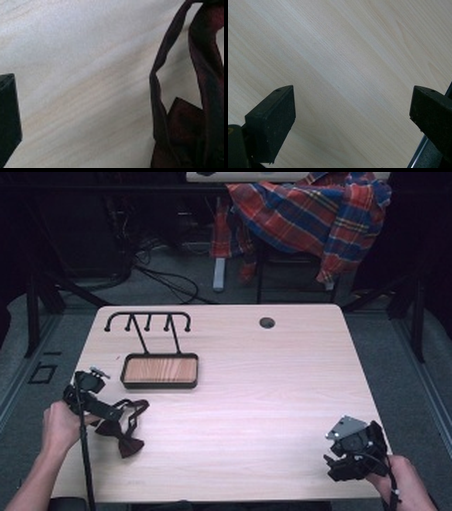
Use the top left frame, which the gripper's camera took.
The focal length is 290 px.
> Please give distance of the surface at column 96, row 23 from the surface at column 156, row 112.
My estimate is 5.2 centimeters.
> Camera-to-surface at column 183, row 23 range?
13.6 centimeters from the camera.
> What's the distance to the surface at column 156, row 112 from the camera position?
I'd estimate 13.5 centimeters.
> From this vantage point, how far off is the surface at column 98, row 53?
Roughly 14.1 centimeters.
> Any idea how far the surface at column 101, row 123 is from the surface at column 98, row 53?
Approximately 3.3 centimeters.
